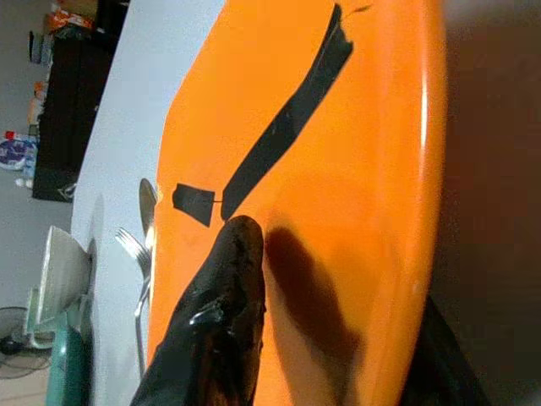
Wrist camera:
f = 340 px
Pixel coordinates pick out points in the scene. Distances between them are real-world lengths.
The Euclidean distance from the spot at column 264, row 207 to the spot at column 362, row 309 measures 5.2 cm.
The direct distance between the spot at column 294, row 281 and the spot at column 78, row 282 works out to 56.1 cm.
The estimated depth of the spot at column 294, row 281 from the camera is 8.8 cm.
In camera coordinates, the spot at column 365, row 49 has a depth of 6.9 cm.
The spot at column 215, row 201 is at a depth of 15.2 cm.
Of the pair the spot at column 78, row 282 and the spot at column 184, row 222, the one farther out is the spot at column 78, row 282.
